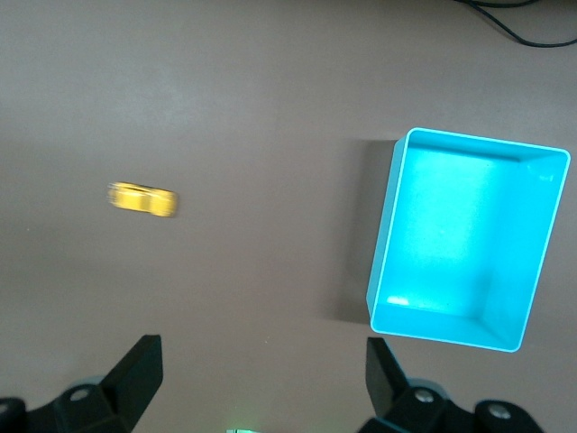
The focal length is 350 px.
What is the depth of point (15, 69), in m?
0.610
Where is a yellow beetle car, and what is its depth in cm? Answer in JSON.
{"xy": [157, 202], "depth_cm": 63.4}
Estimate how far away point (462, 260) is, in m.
0.633
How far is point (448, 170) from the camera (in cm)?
61.1
